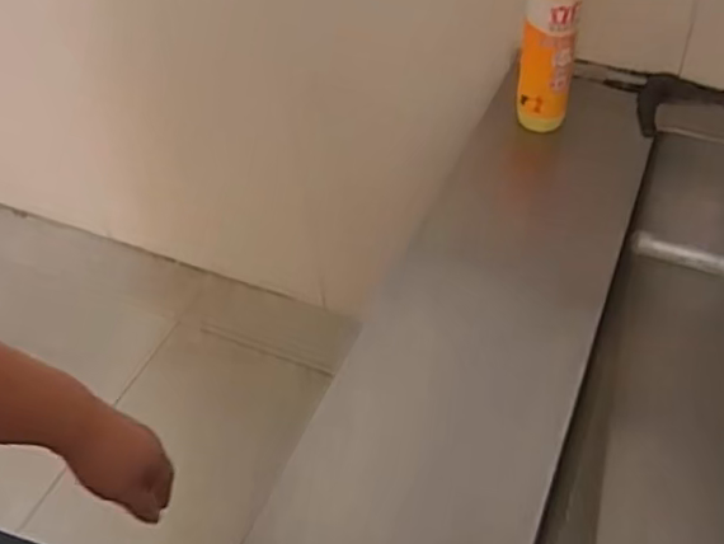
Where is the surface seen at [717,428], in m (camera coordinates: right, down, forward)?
(0.480, 0.210, 0.974)

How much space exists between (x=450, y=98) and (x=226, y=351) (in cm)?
71.1

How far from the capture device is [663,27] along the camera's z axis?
85.6 cm

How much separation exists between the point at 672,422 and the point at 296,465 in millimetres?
637

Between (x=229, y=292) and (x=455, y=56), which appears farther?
(x=229, y=292)

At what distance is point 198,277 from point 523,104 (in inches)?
41.93

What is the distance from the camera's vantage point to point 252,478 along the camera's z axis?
137.4 centimetres

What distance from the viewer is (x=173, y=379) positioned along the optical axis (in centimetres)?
155.9

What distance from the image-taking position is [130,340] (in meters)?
1.653

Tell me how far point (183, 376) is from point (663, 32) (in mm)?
1141

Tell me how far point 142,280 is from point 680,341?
1208 mm

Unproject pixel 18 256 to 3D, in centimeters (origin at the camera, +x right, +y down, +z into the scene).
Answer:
(-85.7, -4.6, 187.2)

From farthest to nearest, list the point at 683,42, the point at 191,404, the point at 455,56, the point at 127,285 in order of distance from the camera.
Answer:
1. the point at 127,285
2. the point at 191,404
3. the point at 455,56
4. the point at 683,42

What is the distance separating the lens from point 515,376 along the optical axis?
0.633m

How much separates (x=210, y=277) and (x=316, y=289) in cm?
26.2

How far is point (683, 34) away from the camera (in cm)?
84.7

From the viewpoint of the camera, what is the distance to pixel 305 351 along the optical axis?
1.536m

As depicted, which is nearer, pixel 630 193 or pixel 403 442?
pixel 403 442

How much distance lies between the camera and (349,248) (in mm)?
1592

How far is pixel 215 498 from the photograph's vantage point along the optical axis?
4.439ft

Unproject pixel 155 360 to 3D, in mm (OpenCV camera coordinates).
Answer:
(-437, 183, 1597)

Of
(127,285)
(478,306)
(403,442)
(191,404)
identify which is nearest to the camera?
(403,442)

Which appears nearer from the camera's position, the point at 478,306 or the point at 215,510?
the point at 478,306
